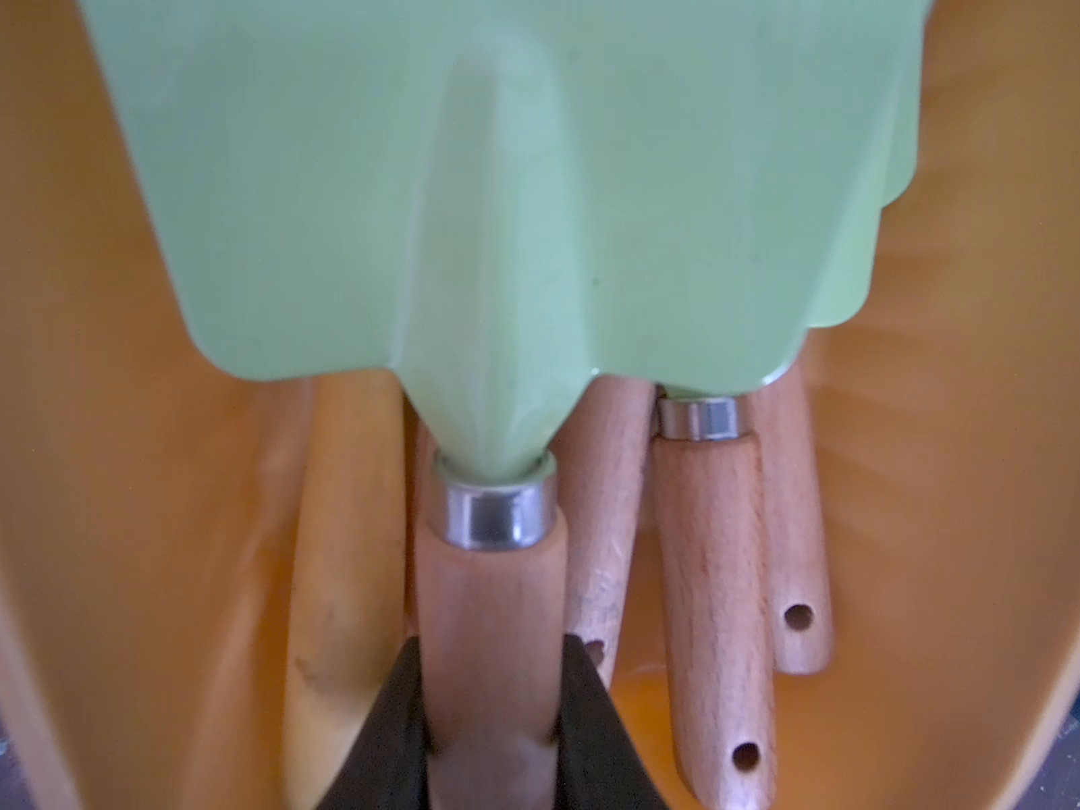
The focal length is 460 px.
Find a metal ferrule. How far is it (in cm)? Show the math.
Location: (714, 417)
Edges: (657, 419), (746, 419)
Size in the image = 746 - 657 = 89 px
Actual size ≈ 1.8 cm
Depth = focal length × actual size / size in the image = 460 × 1.8 / 89 = 9.3 cm
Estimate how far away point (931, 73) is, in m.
0.092
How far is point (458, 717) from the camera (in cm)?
6.6
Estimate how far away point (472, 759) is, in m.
0.068
